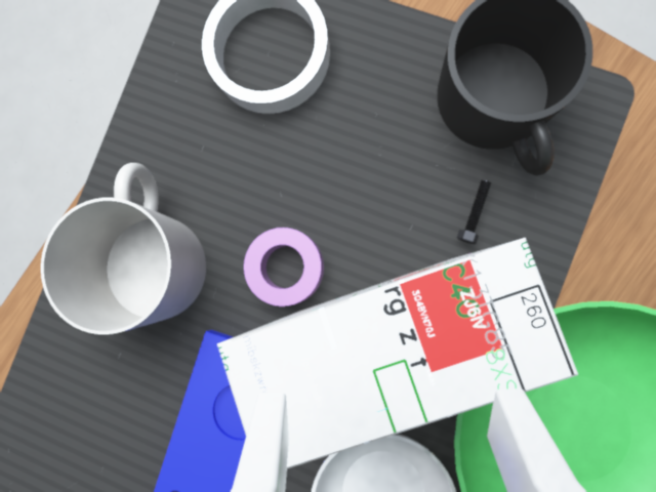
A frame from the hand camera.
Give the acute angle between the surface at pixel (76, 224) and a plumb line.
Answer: Around 2°
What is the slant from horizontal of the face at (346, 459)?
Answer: Around 39°
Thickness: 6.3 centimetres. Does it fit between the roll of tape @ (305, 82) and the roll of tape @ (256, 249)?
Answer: Yes
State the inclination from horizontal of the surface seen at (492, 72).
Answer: Around 0°
